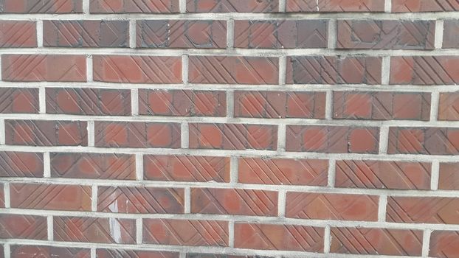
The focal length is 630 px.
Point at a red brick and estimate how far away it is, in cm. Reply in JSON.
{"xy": [383, 175], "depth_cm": 129.6}
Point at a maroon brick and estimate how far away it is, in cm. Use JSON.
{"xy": [381, 105], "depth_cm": 128.2}
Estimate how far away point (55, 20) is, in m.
1.32
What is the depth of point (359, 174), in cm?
130.0
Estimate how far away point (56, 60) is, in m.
1.33
